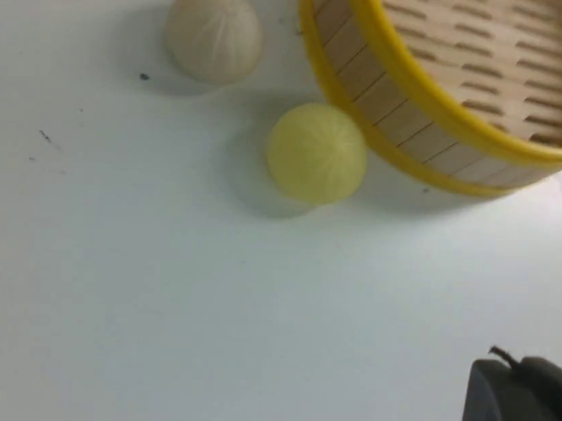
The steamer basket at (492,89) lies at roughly 14.6 in from the camera.
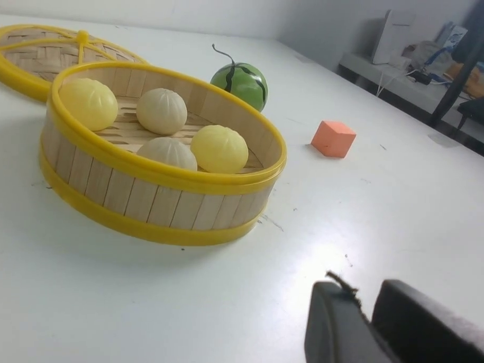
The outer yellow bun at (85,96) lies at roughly 16.6 in from the camera.
